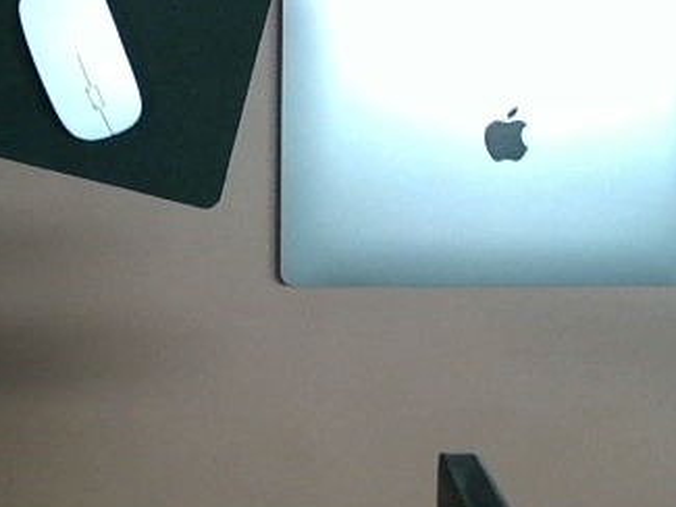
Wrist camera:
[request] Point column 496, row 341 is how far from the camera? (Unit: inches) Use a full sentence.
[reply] Point column 496, row 341 appears at a camera distance of 23.2 inches.
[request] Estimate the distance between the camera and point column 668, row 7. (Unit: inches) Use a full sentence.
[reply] In camera coordinates, point column 668, row 7 has a depth of 21.9 inches.
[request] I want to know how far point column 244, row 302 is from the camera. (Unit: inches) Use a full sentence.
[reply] Along the camera's viewing axis, point column 244, row 302 is 22.1 inches out.
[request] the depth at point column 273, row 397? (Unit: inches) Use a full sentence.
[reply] The distance between the camera and point column 273, row 397 comes out to 22.7 inches.
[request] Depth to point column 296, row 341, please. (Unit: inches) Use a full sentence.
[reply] The image puts point column 296, row 341 at a depth of 22.5 inches.
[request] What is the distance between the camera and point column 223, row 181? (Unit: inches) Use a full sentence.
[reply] From the lens, point column 223, row 181 is about 21.3 inches away.
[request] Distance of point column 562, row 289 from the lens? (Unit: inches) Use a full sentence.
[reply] Seen from the camera, point column 562, row 289 lies at a depth of 23.2 inches.
